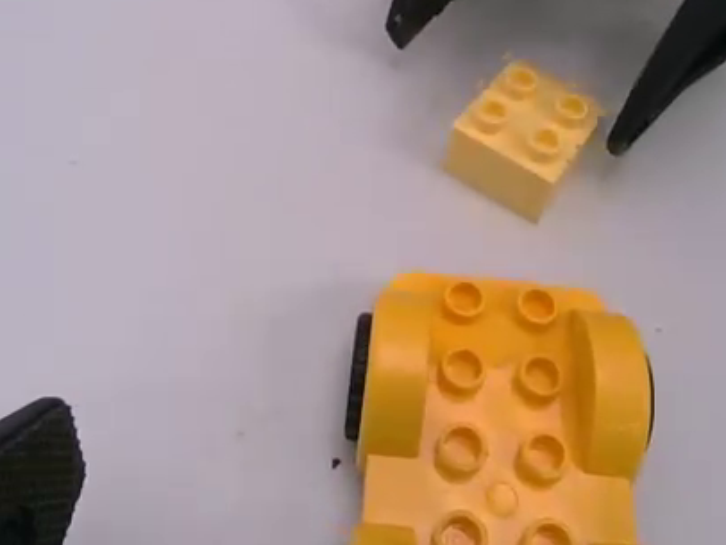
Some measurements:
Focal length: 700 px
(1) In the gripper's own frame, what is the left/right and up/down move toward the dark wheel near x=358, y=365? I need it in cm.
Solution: It's 1.1 cm to the left and 2.3 cm down.
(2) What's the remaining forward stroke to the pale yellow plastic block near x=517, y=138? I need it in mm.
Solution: The pale yellow plastic block near x=517, y=138: 104 mm.
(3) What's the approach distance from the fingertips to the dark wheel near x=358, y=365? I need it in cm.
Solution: 4.0 cm.
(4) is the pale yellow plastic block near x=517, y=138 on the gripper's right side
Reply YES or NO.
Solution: YES
